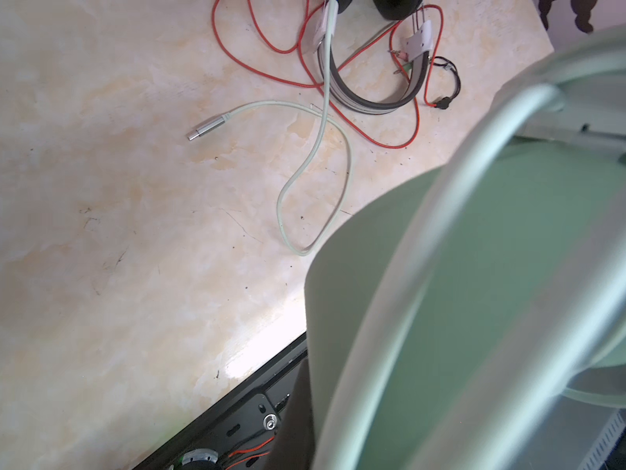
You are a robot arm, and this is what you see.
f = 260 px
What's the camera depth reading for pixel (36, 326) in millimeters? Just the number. 268
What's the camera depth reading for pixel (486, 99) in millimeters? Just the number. 442
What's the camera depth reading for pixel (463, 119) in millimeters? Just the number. 426
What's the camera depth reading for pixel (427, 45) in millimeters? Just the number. 356
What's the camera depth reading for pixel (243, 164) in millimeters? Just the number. 327
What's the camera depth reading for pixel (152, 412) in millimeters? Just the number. 293
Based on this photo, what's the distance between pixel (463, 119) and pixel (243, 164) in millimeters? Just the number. 367
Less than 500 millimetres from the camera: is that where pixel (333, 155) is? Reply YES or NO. YES
